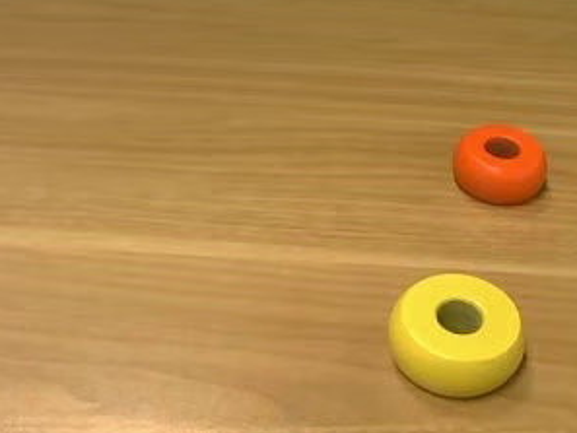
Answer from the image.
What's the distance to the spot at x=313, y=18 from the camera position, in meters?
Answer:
0.476 m from the camera.
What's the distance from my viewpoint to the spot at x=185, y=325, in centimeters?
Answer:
Roughly 28.1 cm.
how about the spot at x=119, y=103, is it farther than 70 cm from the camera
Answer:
No.
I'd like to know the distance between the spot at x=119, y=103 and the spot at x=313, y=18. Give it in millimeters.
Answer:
Estimated: 143 mm.
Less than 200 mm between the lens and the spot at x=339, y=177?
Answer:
No.
